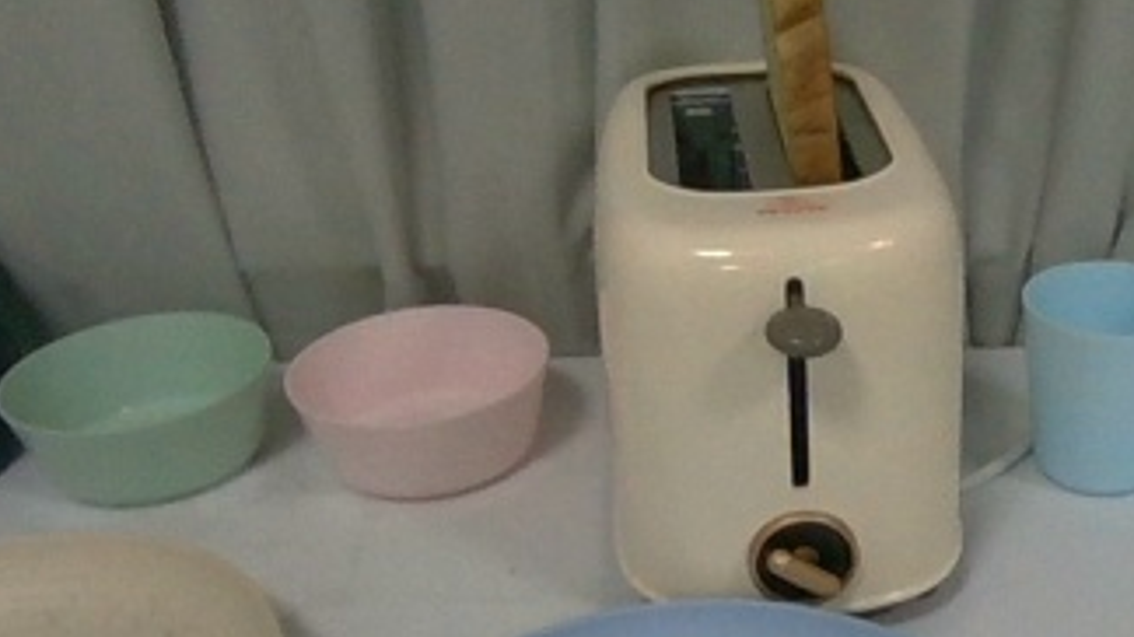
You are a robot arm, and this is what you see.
I'm wondering whether the cream toaster seen at (778,316) is less wide than 0.08 m.
no
how far away is the cream toaster seen at (778,316) from the camera in this shot
Use metres. No need to be exact.
around 0.45 m
what length is the cream toaster seen at (778,316)
Use metres. No need to be exact.
around 0.18 m
